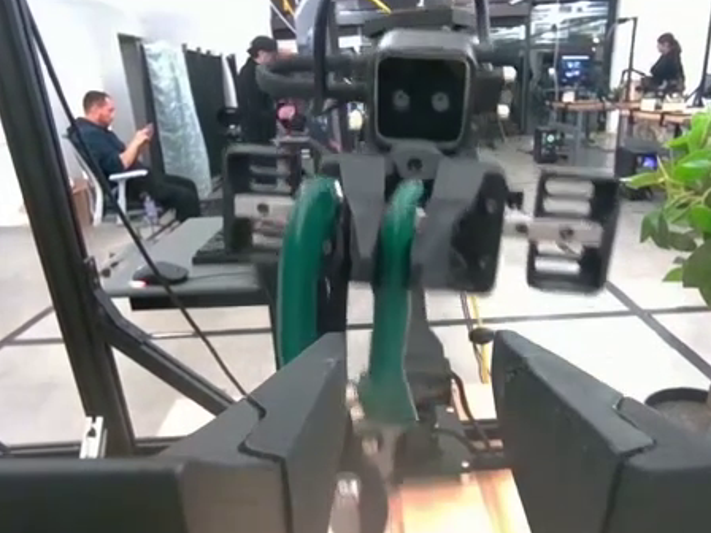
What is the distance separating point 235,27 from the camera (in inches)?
214.40

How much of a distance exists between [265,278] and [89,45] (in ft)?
16.595

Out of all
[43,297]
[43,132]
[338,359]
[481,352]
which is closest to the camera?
[338,359]

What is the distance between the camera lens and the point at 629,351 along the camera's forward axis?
2445mm

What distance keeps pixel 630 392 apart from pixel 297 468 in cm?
243.7

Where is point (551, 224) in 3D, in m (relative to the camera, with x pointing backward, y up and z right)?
(-0.230, 0.019, 0.089)

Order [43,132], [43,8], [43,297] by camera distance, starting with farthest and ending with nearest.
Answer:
[43,8], [43,297], [43,132]

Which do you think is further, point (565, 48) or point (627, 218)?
point (565, 48)

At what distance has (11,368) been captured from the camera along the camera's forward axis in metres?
2.620

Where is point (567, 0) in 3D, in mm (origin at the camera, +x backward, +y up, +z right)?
(-5623, 2974, 2373)

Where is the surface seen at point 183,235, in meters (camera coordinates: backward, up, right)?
(-1.423, 0.085, -0.470)

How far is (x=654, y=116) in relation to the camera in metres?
4.685

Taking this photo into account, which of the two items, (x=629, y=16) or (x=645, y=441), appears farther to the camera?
(x=629, y=16)

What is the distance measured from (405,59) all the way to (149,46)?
5.312m

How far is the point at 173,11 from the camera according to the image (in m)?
5.258

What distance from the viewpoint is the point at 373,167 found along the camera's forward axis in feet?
0.719

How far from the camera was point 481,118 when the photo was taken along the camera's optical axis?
0.245 metres

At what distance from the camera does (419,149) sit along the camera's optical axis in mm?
236

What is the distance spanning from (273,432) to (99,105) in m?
4.116

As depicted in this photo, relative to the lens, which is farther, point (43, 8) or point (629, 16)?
point (629, 16)

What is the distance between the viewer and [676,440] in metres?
0.062

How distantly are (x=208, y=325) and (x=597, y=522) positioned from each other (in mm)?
2963

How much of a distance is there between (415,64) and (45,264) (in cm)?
46.2
